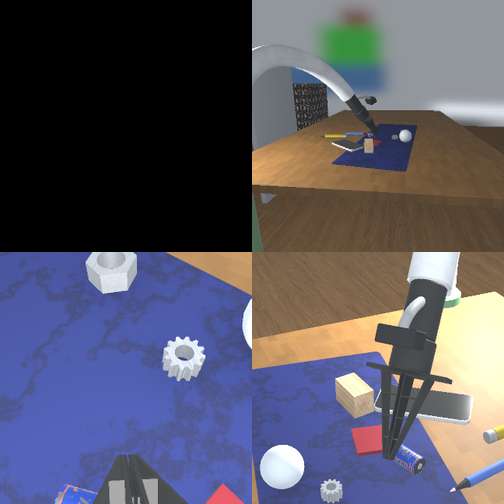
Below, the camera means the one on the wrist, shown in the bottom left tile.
range to the nut seen at x=109, y=261:
0.249 meters.
camera depth of the gear seen at x=185, y=353:
0.203 meters.
measured depth of the spot at pixel x=73, y=378:
0.203 meters.
distance from camera to the spot at pixel x=171, y=326:
0.222 meters.
